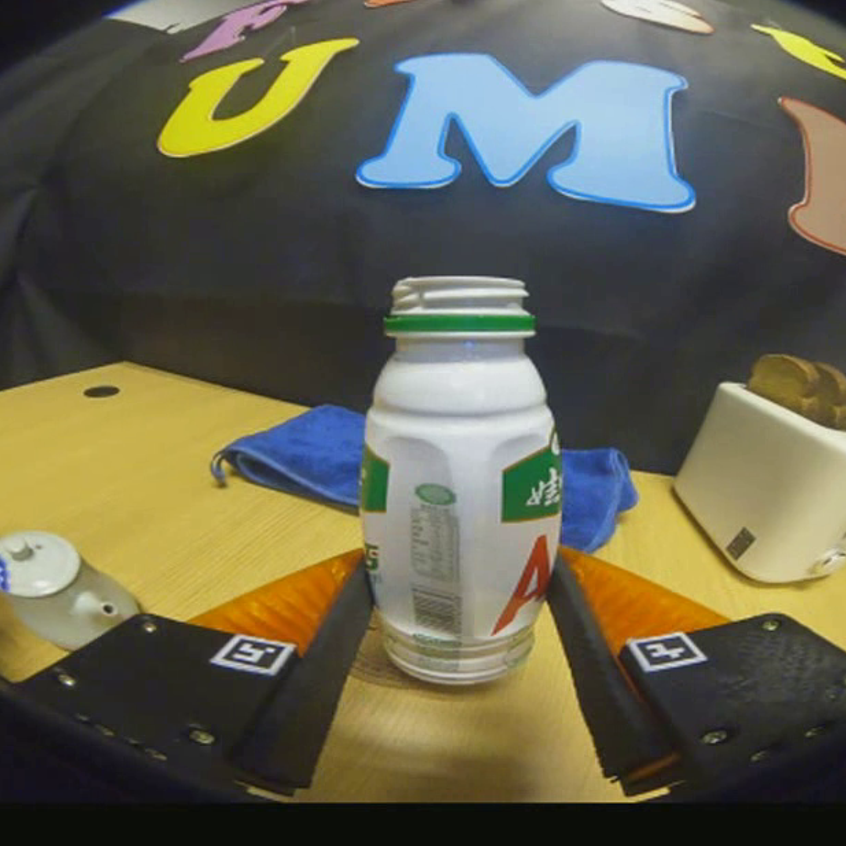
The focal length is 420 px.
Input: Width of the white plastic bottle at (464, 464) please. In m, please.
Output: 0.055 m
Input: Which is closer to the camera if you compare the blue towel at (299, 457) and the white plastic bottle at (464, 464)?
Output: The white plastic bottle
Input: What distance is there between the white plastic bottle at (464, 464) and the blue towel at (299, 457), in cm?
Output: 27.7 cm
